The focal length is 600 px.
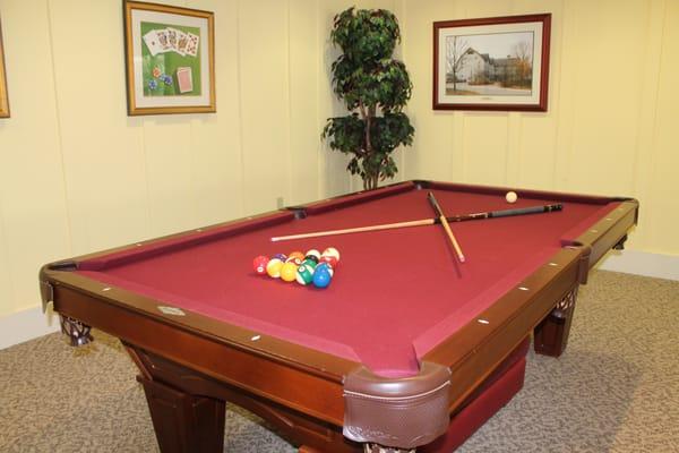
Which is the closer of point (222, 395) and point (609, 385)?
point (222, 395)

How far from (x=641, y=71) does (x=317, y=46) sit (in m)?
2.38

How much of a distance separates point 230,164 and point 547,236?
250 centimetres

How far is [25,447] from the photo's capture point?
224 centimetres

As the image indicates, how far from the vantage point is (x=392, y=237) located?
240cm

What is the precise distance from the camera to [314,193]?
5.00 metres

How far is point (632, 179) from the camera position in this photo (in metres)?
4.34

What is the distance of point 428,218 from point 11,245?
7.13ft

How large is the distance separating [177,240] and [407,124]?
303 centimetres

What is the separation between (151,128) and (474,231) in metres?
2.20

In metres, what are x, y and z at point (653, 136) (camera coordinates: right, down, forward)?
(2.20, -0.63, 4.20)

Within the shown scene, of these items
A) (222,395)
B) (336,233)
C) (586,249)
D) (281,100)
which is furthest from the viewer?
(281,100)

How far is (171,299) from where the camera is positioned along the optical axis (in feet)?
5.36

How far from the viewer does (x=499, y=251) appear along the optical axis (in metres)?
2.15

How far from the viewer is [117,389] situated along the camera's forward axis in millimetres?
2703

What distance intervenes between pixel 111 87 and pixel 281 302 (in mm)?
2371

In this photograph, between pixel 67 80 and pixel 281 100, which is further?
pixel 281 100

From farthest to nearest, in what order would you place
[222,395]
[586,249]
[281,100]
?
[281,100] > [586,249] > [222,395]

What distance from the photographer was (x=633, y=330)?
332 cm

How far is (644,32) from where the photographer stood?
13.5 feet

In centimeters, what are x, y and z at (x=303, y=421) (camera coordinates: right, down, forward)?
(-9, 51, 156)

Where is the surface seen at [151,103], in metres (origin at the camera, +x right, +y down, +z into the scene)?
(-1.14, -0.75, 3.64)

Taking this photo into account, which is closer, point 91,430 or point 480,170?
point 91,430
